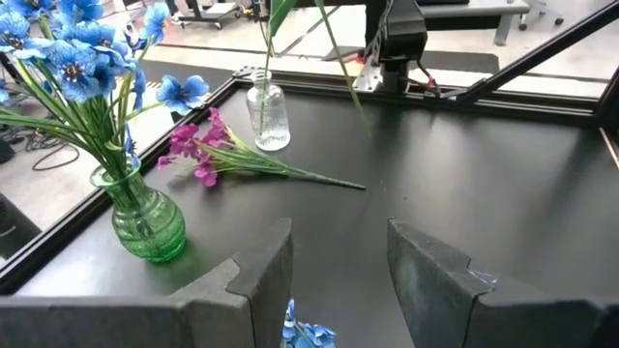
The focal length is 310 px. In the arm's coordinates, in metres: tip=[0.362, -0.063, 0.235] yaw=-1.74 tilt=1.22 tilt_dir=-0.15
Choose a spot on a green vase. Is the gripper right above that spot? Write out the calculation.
Green vase: pixel (147, 216)
Spot straight below the gripper: below the image
Gap right in the image ≈ -0.202 m
Gap up in the image ≈ 0.166 m
Image right, in the arm's axes = (cos(yaw), sin(yaw)) = (cos(-1.74), sin(-1.74)) = (-0.168, -0.986)
Image up, in the arm's axes = (-sin(yaw), cos(yaw)) = (0.986, -0.168)
Move = gap right * image right + gap up * image up = -0.202 * (-0.168, -0.986) + 0.166 * (0.986, -0.168) = (0.198, 0.171) m
New position = tip + move = (0.362, -0.063) + (0.198, 0.171) = (0.560, 0.108) m
Distance to move = sqrt(0.198^2 + 0.171^2) = 0.262 m
Lined up (within 0.02 m)? 0.262 >= 0.02, so no
